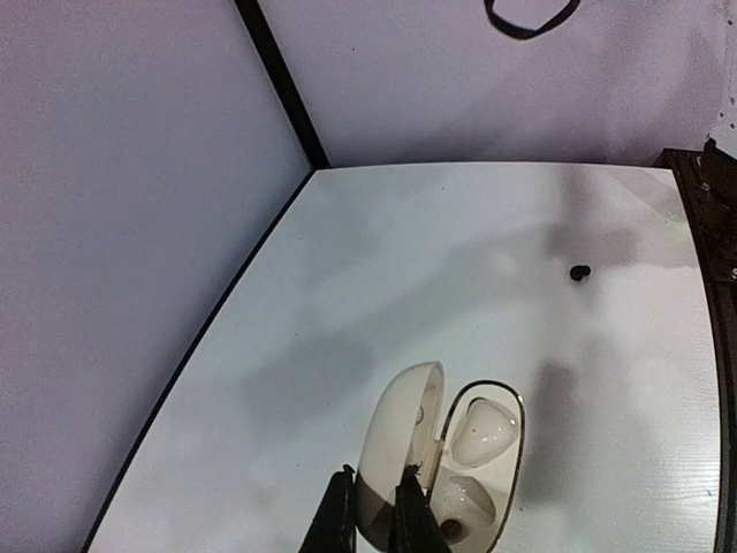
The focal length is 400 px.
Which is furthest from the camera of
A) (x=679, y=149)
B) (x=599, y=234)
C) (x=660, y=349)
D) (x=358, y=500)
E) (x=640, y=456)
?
(x=679, y=149)

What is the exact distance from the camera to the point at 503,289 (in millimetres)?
473

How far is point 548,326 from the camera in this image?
1.367 feet

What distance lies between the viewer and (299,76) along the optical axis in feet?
2.419

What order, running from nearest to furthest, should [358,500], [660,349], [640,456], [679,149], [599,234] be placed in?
[358,500] → [640,456] → [660,349] → [599,234] → [679,149]

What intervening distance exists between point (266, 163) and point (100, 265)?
390 millimetres

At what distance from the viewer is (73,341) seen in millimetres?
432

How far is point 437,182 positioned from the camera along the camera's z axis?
67.0cm

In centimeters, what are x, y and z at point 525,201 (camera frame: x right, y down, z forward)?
(25.7, -11.9, 56.5)

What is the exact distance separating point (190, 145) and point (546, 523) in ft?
2.276

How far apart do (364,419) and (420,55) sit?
59.0 cm

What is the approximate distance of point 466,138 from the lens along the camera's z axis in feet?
2.339

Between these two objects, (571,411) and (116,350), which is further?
(116,350)

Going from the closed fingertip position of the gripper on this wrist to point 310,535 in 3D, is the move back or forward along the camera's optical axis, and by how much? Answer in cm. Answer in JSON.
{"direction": "back", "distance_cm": 2.8}

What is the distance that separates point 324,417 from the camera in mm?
440

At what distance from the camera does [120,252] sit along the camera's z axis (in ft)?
1.614

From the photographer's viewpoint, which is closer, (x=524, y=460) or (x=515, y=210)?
(x=524, y=460)

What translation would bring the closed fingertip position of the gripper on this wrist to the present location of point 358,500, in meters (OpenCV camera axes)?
(-0.002, -0.001, -0.008)

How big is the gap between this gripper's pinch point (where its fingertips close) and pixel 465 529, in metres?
0.031

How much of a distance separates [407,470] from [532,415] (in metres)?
0.331

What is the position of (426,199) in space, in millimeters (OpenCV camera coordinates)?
(113, -130, 645)

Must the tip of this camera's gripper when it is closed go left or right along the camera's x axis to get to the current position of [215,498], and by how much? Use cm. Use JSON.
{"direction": "left", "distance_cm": 17.5}

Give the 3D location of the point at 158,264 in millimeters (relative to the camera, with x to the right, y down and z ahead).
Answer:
(-307, -21, 553)

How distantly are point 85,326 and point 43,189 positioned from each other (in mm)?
193

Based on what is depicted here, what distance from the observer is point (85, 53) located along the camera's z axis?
392mm

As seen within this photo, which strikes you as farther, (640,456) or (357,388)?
(357,388)

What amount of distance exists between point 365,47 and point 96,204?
525 mm
